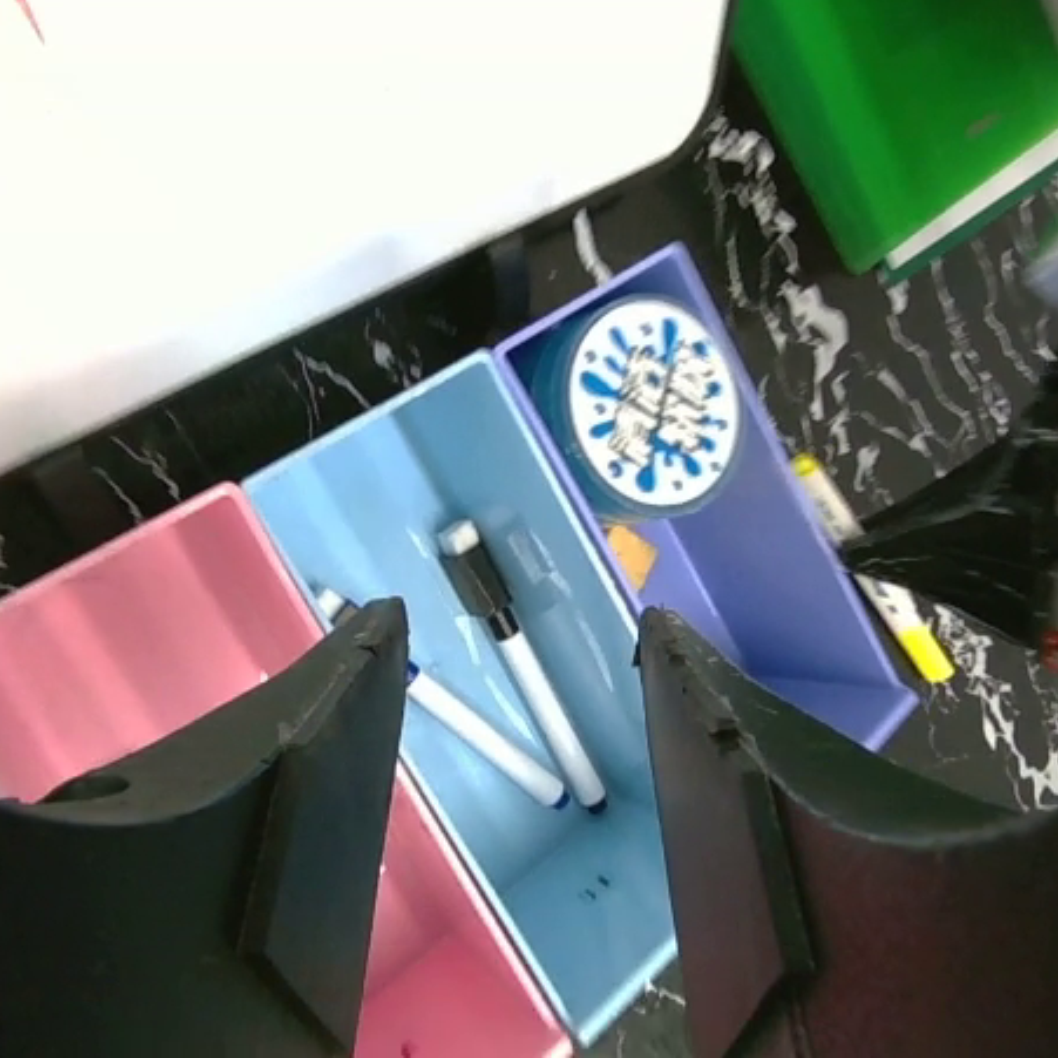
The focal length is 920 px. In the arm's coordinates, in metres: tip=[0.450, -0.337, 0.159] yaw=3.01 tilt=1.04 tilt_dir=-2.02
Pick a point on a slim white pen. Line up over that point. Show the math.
Slim white pen: pixel (472, 571)
Where the gripper would land: (300, 606)
Error right in the image ≈ 0.052 m
Error up in the image ≈ 0.012 m
Image right, in the arm's axes = (cos(yaw), sin(yaw)) = (cos(3.01), sin(3.01)) = (-0.991, 0.131)
Image up, in the arm's axes = (-sin(yaw), cos(yaw)) = (-0.131, -0.991)
Move = error right × image right + error up × image up = 0.052 × (-0.991, 0.131) + 0.012 × (-0.131, -0.991) = (-0.053, -0.005) m
Target = tip + move = (0.450, -0.337) + (-0.053, -0.005) = (0.397, -0.342) m
Length of the move = √((-0.053)² + (-0.005)²) = 0.053 m
Lined up to begin with (within 0.02 m)? 0.053 ≥ 0.02, so no
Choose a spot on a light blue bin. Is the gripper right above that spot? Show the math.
Light blue bin: pixel (357, 505)
Where the gripper would land: (300, 606)
Error right in the image ≈ 0.017 m
Error up in the image ≈ 0.032 m
Image right, in the arm's axes = (cos(yaw), sin(yaw)) = (cos(3.01), sin(3.01)) = (-0.991, 0.131)
Image up, in the arm's axes = (-sin(yaw), cos(yaw)) = (-0.131, -0.991)
Move = error right × image right + error up × image up = 0.017 × (-0.991, 0.131) + 0.032 × (-0.131, -0.991) = (-0.021, -0.029) m
Target = tip + move = (0.450, -0.337) + (-0.021, -0.029) = (0.429, -0.366) m
Length of the move = √((-0.021)² + (-0.029)²) = 0.036 m
Lined up (within 0.02 m)? 0.036 ≥ 0.02, so no
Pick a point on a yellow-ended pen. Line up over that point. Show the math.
Yellow-ended pen: pixel (894, 606)
Where the gripper would land: (300, 606)
Error right in the image ≈ 0.252 m
Error up in the image ≈ 0.001 m
Image right, in the arm's axes = (cos(yaw), sin(yaw)) = (cos(3.01), sin(3.01)) = (-0.991, 0.131)
Image up, in the arm's axes = (-sin(yaw), cos(yaw)) = (-0.131, -0.991)
Move = error right × image right + error up × image up = 0.252 × (-0.991, 0.131) + 0.001 × (-0.131, -0.991) = (-0.250, 0.032) m
Target = tip + move = (0.450, -0.337) + (-0.250, 0.032) = (0.200, -0.305) m
Length of the move = √((-0.250)² + 0.032²) = 0.252 m
Lined up to begin with (within 0.02 m)? 0.252 ≥ 0.02, so no
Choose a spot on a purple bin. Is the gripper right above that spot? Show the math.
Purple bin: pixel (749, 571)
Where the gripper would land: (300, 606)
Error right in the image ≈ 0.149 m
Error up in the image ≈ 0.014 m
Image right, in the arm's axes = (cos(yaw), sin(yaw)) = (cos(3.01), sin(3.01)) = (-0.991, 0.131)
Image up, in the arm's axes = (-sin(yaw), cos(yaw)) = (-0.131, -0.991)
Move = error right × image right + error up × image up = 0.149 × (-0.991, 0.131) + 0.014 × (-0.131, -0.991) = (-0.149, 0.006) m
Target = tip + move = (0.450, -0.337) + (-0.149, 0.006) = (0.301, -0.331) m
Length of the move = √((-0.149)² + 0.006²) = 0.149 m
Lined up (within 0.02 m)? 0.149 ≥ 0.02, so no
